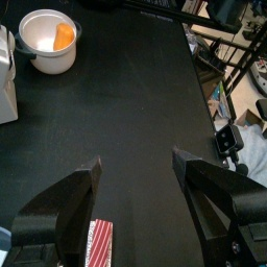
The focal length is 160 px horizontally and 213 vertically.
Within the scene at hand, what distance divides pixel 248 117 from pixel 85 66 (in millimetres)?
1890

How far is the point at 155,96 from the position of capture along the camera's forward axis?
42.6 centimetres

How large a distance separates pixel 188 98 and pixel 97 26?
313mm

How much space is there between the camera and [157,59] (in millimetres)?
492

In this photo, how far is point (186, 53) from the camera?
1.764ft

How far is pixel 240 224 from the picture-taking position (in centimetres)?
7.1

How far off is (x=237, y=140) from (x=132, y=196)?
0.244 metres

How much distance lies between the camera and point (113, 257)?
0.263 m

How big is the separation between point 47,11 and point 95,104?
0.222 m

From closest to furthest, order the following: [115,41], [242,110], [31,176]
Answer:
1. [31,176]
2. [115,41]
3. [242,110]

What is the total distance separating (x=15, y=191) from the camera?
269 millimetres

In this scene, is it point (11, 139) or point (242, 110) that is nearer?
point (11, 139)

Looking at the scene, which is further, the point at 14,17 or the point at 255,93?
the point at 255,93

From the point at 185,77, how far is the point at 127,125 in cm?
23.1

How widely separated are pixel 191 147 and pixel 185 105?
0.311ft

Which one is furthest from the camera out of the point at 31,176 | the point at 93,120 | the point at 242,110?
the point at 242,110

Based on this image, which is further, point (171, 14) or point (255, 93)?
point (255, 93)

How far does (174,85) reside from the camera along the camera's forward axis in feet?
1.504

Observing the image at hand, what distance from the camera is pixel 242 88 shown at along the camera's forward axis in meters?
2.219

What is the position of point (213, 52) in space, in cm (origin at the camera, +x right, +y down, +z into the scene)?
(45.1, -35.1, 92.4)

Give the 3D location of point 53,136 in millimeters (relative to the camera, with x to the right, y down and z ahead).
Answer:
(-159, 2, 322)

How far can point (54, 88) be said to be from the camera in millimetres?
367

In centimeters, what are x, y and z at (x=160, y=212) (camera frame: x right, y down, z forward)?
(5.0, 11.1, 31.1)
